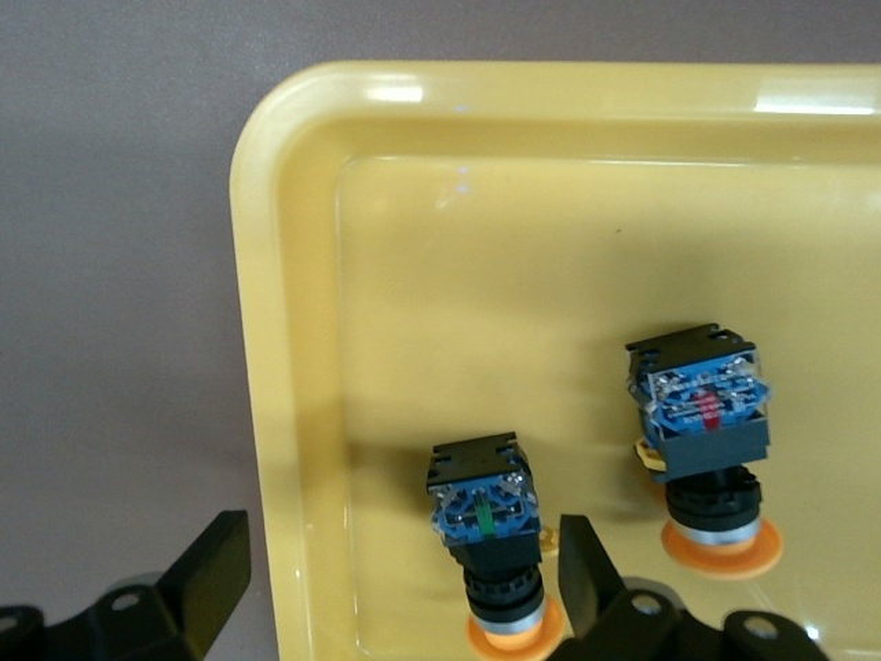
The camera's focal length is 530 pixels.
Input: quick one: wrist camera frame, up or down for the fingers to point at the yellow tray at <460, 233>
Output: Up.
Input: How far must the jaws travel forward to reach the level of the yellow tray at <460, 233>?
Output: 2.7 centimetres.
Input: How much left-right adjustment before the fingers are lined up with the yellow tray at <460, 233>?
Output: 1.7 centimetres to the right.
